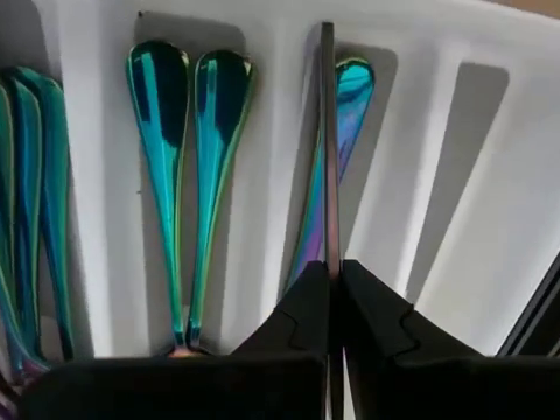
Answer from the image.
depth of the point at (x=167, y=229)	14.8 centimetres.
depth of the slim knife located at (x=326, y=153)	11.1 centimetres.
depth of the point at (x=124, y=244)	14.9 centimetres.
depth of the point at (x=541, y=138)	15.0 centimetres.
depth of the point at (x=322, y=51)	12.0 centimetres.
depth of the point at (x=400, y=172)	15.2 centimetres.
